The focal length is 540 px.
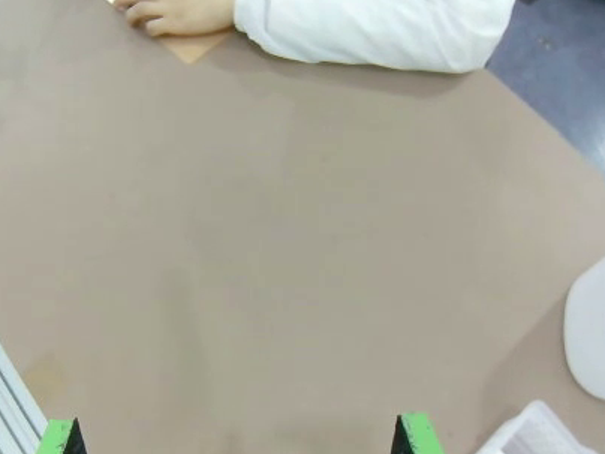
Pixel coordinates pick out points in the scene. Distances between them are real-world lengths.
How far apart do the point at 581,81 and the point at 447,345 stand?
63.73 inches

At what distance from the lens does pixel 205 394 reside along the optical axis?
457 millimetres

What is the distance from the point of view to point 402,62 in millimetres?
566

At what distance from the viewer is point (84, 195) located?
0.536 metres

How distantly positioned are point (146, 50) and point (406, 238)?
14.66 inches

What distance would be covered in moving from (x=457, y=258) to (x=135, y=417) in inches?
13.09

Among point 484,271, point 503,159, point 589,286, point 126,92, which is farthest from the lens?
point 126,92

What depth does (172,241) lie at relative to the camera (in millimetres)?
513

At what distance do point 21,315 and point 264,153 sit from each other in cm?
29.5

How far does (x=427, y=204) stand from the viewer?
52.7cm

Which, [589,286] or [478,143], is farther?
[478,143]

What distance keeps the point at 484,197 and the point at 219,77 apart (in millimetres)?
311

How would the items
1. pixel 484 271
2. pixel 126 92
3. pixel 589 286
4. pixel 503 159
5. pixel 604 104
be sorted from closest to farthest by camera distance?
pixel 589 286 → pixel 484 271 → pixel 503 159 → pixel 126 92 → pixel 604 104

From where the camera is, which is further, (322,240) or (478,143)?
(478,143)

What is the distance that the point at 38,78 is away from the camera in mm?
600

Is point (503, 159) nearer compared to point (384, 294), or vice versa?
point (384, 294)

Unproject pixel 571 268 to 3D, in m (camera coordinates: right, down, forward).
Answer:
(0.271, 0.037, 0.501)

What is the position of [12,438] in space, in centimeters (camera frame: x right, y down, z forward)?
(-35.7, 25.8, 57.0)

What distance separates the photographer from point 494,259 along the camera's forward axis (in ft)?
1.656

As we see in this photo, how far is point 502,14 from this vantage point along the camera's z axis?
0.526 meters

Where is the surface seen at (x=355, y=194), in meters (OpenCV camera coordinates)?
(0.052, -0.032, 0.532)

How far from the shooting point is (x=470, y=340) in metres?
0.475

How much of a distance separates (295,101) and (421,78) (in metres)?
0.144
